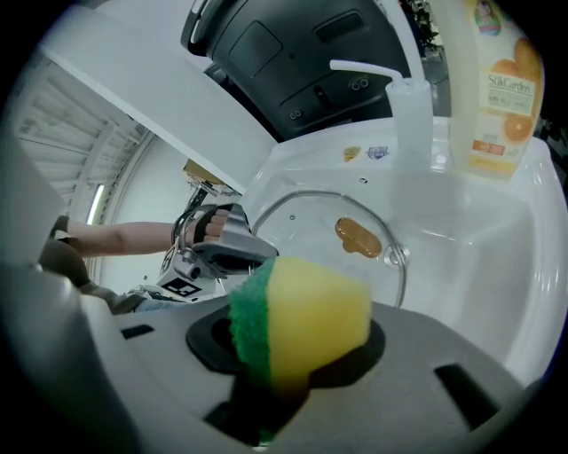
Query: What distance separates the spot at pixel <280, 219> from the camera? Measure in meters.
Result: approx. 0.375 m
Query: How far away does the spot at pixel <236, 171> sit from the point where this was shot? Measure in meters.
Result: approx. 0.447 m
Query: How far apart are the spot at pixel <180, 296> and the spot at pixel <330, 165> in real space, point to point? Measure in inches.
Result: approx. 15.9 in
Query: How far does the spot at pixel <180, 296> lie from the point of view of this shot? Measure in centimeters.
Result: approx. 19.3 cm
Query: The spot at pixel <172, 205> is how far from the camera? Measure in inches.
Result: approx. 111.5 in
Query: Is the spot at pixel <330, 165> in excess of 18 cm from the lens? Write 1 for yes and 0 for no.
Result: 1
